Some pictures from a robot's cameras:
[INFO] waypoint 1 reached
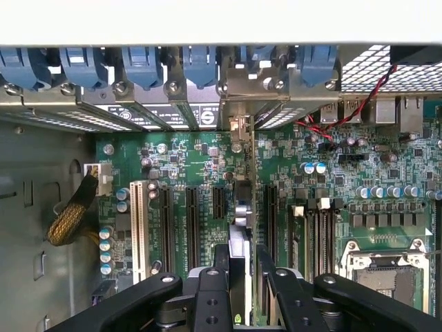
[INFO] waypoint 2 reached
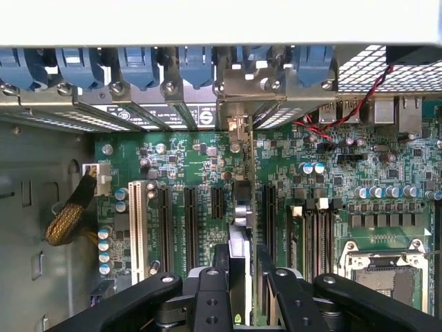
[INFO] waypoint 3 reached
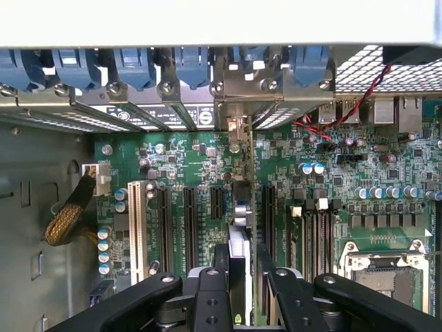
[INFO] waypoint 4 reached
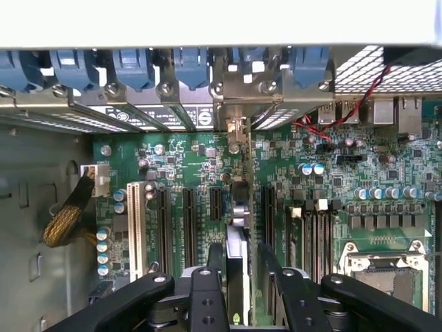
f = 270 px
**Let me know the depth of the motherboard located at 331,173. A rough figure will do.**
217 millimetres

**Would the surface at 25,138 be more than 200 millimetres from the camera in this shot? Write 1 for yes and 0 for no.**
0

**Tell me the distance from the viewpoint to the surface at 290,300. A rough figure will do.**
83 millimetres

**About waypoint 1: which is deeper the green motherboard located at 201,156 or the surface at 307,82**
the green motherboard located at 201,156

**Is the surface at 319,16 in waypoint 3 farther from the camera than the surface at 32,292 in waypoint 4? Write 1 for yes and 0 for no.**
0

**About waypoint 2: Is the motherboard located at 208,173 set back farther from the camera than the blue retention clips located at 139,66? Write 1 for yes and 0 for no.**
1

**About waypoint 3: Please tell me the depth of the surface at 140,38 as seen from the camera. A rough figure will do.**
62 millimetres

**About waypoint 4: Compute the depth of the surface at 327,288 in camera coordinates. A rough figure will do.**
95 millimetres

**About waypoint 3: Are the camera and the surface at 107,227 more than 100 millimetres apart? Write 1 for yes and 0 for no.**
1

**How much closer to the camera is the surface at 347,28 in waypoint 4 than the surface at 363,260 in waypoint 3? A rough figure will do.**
154 millimetres

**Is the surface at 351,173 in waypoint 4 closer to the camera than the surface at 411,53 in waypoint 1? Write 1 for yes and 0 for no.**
0

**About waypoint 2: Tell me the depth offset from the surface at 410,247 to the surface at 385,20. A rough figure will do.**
-158 millimetres

